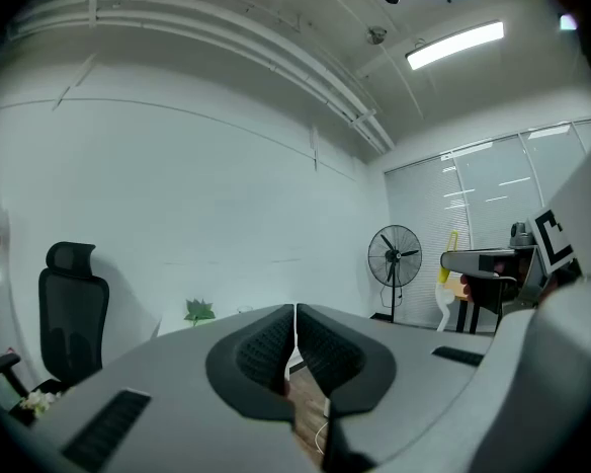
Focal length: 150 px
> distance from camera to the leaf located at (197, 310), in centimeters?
~80.7 centimeters
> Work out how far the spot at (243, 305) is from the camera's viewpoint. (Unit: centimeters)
~103.3 centimeters
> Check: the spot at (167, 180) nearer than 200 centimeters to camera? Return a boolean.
true
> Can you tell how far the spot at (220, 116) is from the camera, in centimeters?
~101.7 centimeters
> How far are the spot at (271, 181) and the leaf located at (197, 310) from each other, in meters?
~1.132 meters
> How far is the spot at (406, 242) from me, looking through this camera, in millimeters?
~1855 millimeters
